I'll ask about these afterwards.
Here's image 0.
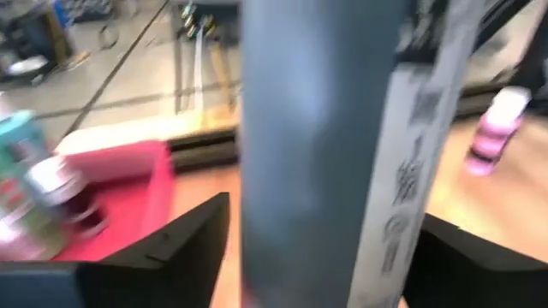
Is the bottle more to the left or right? right
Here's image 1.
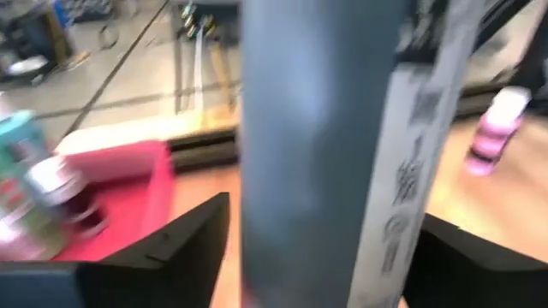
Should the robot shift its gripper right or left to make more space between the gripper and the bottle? left
